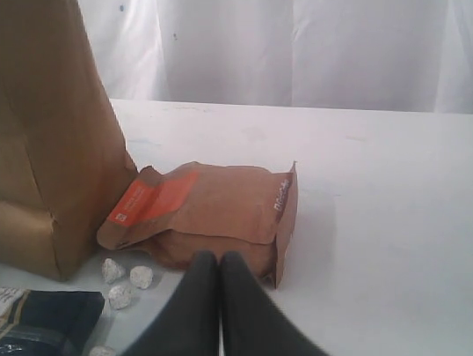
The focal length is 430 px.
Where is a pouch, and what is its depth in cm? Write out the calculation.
Position in the image: (203, 210)
Opposite edges: (125, 193), (294, 227)
Apparent size = √((294 - 125)² + (227 - 193)²) = 172 px
True size ≈ 17.3 cm
Depth = focal length × true size / apparent size = 430 × 17.3 / 172 = 43.2 cm
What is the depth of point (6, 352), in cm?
29.1
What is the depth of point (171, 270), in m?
0.398
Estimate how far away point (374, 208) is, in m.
0.466
